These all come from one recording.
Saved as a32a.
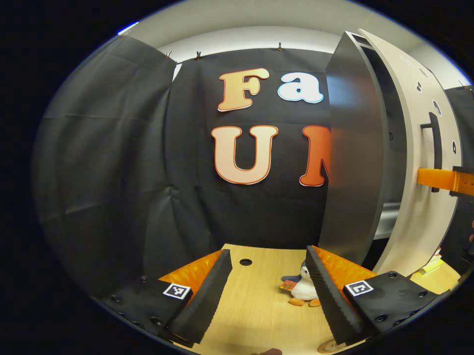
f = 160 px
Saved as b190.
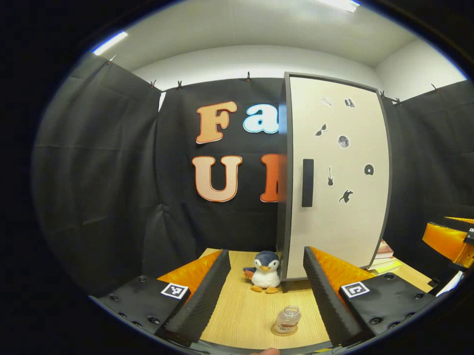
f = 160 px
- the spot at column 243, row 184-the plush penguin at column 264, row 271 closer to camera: The plush penguin at column 264, row 271
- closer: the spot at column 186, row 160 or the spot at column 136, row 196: The spot at column 136, row 196
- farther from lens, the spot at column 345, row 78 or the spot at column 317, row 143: The spot at column 345, row 78
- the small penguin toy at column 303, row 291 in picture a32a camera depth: 0.322m
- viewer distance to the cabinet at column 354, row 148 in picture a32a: 0.306m
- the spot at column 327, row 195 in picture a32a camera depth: 0.518m
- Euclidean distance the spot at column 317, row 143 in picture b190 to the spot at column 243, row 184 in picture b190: 0.605m
